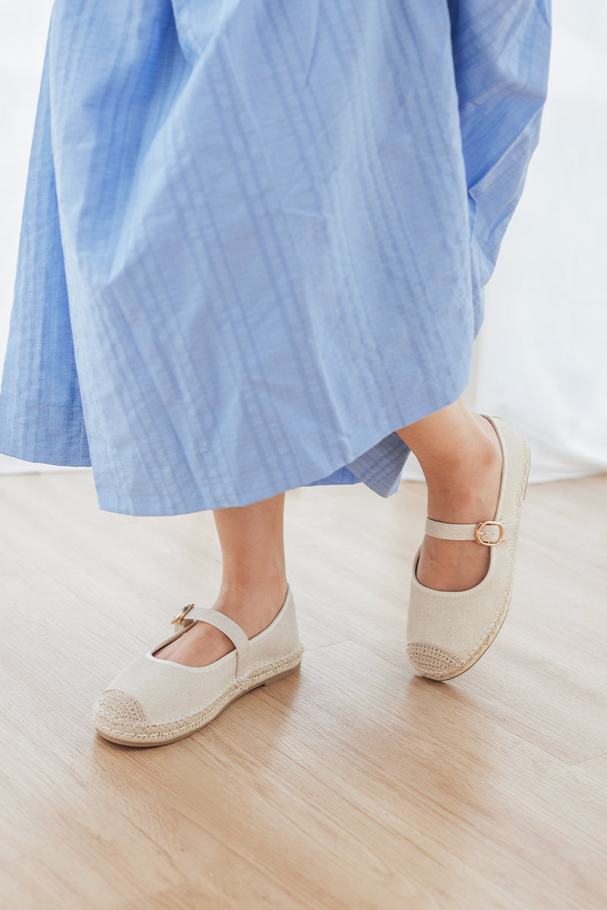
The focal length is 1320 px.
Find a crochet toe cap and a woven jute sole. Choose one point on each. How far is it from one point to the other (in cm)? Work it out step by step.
Crochet toe cap: pixel (433, 660), depth ≈ 115.6 cm
Woven jute sole: pixel (507, 593), depth ≈ 115.6 cm
Offset across the image ≈ 8.7 cm
Depth offset = 115.6 - 115.6 = 0.0 cm
Total distance = sqrt(offset across the image^2 + depth offset^2) = sqrt(8.7^2 + 0.0^2) = 8.7 cm
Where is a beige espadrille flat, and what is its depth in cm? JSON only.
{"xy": [489, 600], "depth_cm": 114.6}
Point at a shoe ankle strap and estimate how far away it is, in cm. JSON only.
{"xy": [473, 531], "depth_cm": 114.4}
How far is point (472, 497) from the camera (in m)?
1.145
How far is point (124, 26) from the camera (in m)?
0.983
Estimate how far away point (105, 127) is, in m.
0.982
